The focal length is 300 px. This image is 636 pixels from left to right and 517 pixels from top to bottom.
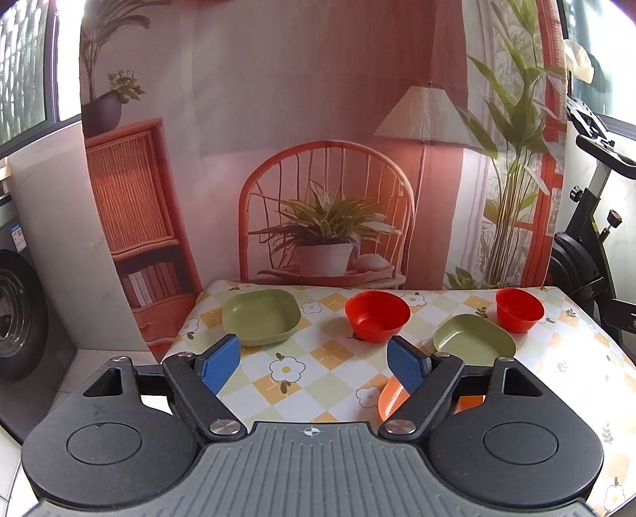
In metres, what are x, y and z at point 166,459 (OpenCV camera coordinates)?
(-0.029, 0.039, 0.046)

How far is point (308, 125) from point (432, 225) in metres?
0.387

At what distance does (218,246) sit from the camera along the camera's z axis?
0.684 metres

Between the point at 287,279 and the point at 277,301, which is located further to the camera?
the point at 287,279

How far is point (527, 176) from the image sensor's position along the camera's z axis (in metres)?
0.620

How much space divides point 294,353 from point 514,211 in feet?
2.247

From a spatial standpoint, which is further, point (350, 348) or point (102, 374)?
point (350, 348)

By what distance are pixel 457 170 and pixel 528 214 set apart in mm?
285

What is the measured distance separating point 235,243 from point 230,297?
12.9 cm

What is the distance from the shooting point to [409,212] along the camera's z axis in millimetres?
675

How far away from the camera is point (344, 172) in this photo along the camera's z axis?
0.609 meters

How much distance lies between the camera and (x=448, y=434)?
0.054 metres

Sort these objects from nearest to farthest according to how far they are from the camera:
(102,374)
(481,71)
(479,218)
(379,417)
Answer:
(102,374)
(379,417)
(481,71)
(479,218)

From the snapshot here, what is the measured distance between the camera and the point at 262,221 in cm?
66.0

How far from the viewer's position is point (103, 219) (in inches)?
22.57

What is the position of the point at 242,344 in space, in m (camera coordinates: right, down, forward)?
(-0.120, 0.132, 0.497)

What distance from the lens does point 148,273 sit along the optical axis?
67.8cm

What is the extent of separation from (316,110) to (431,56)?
0.287 meters

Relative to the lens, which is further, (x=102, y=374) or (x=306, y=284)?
(x=306, y=284)

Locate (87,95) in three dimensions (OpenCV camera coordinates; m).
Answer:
(-0.486, -0.376, 0.421)

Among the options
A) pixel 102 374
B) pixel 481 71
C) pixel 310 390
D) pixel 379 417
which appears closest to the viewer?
pixel 102 374

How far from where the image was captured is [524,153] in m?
0.591

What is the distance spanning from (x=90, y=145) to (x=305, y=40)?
509 mm
